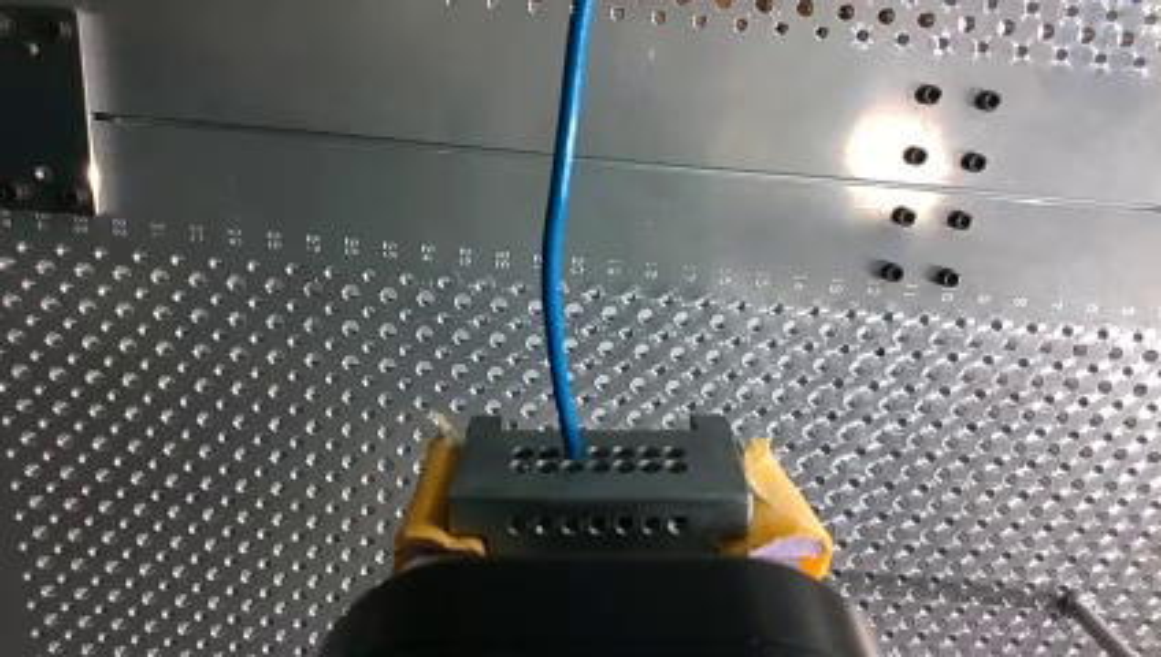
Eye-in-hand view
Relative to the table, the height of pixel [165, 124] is 0.0 cm.
